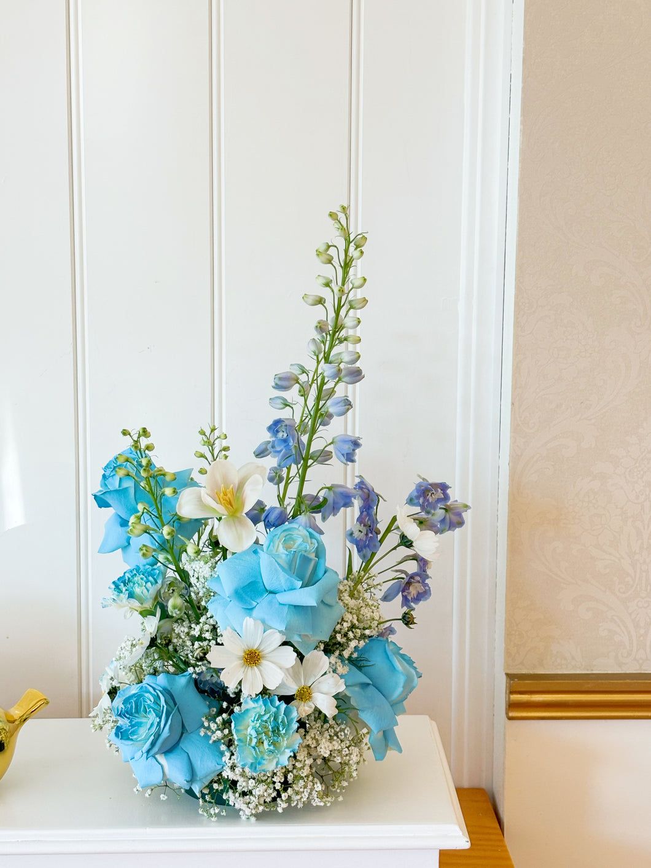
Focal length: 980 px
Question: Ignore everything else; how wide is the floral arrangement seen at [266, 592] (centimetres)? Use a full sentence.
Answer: The width of the floral arrangement seen at [266, 592] is 24.1 centimetres.

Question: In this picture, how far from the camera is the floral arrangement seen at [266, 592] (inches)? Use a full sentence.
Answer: The floral arrangement seen at [266, 592] lies at roughly 27.7 inches from the camera.

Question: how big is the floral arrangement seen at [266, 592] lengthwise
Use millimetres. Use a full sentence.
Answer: In the real world, the longest dimension of the floral arrangement seen at [266, 592] is about 470 millimetres.

